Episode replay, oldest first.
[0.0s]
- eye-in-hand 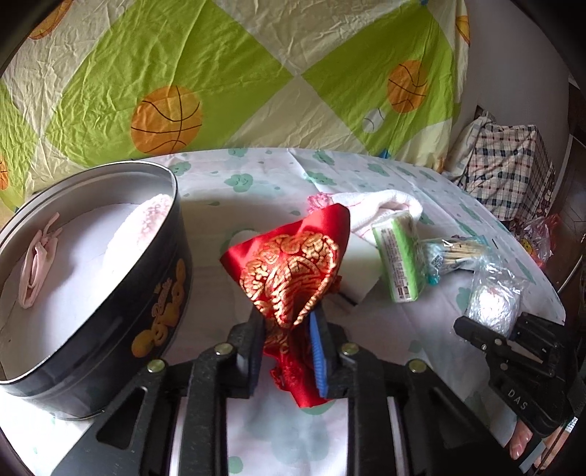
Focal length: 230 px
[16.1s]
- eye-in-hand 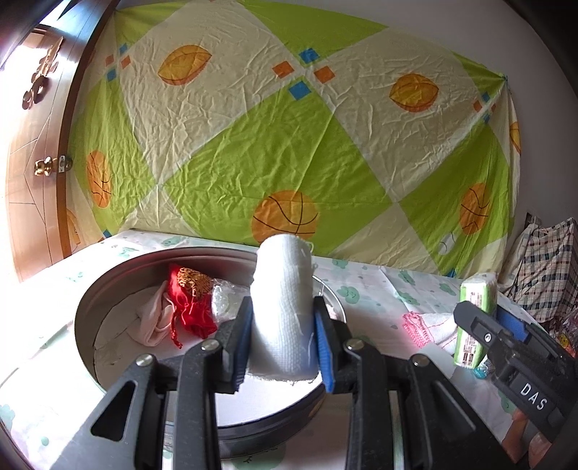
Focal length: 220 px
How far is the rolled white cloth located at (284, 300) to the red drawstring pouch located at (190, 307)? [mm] 161 millimetres
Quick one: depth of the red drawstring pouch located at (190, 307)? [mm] 219 millimetres
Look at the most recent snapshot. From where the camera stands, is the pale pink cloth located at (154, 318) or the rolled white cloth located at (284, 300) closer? the rolled white cloth
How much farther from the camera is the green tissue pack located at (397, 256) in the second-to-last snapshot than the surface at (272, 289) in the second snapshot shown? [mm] 48 millimetres
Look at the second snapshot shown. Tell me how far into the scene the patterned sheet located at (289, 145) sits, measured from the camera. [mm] 422 millimetres
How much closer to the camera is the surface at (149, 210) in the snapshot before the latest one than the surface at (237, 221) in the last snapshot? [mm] 354 millimetres
